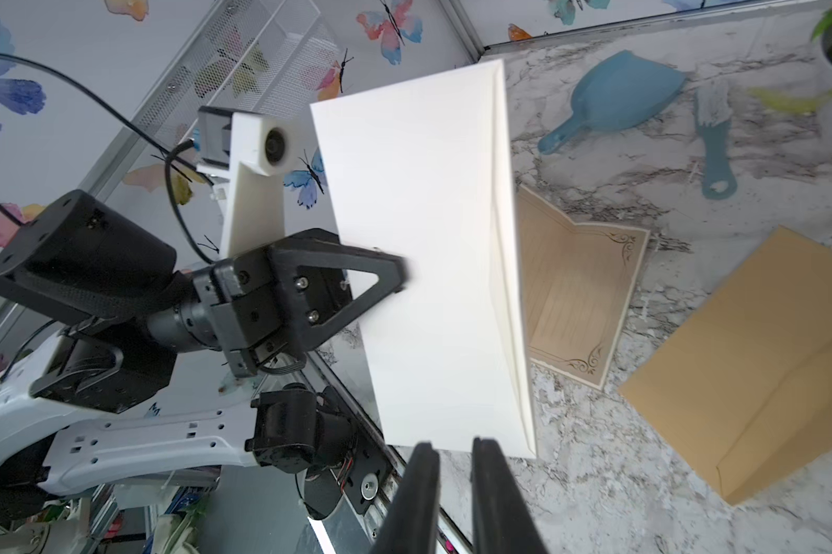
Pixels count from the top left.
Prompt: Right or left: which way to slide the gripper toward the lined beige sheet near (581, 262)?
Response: right

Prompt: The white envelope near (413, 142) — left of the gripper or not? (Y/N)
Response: Y

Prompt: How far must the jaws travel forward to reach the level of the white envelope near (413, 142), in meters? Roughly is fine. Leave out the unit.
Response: 0.12

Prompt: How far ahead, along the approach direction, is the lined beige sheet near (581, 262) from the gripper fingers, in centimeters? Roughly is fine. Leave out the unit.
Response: 34

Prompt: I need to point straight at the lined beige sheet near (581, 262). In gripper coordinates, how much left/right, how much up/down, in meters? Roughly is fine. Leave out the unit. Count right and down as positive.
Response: 0.17, 0.11

